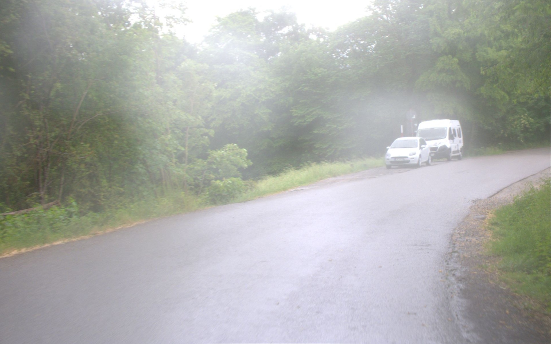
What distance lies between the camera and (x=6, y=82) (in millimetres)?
27391

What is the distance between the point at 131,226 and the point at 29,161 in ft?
26.8

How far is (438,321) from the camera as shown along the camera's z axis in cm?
893

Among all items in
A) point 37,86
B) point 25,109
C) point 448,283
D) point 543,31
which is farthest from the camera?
point 25,109

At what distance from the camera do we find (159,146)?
95.0 ft

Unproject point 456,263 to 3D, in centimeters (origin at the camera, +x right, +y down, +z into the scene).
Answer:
(252, 130, 1354)

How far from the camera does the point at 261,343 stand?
25.4ft

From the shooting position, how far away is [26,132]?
27.8 m

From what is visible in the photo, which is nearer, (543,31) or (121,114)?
(543,31)

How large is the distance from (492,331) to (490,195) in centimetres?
1820

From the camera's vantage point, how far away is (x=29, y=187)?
2487 cm

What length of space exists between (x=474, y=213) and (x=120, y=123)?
12.0m

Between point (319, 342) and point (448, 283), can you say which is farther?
point (448, 283)

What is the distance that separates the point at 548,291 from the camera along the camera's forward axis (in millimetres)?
11248

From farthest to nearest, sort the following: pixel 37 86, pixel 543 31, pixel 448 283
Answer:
1. pixel 37 86
2. pixel 543 31
3. pixel 448 283

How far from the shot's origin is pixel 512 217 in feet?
64.7

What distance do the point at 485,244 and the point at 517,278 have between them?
356 cm

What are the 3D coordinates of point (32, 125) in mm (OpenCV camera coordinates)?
(-6561, -1155, 26792)

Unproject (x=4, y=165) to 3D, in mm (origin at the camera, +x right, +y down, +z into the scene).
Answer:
(-6639, -75, 24252)

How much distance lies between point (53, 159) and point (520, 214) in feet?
39.7

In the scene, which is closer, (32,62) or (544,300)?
(544,300)

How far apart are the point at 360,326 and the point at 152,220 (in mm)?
10917

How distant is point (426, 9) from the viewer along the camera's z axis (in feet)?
247
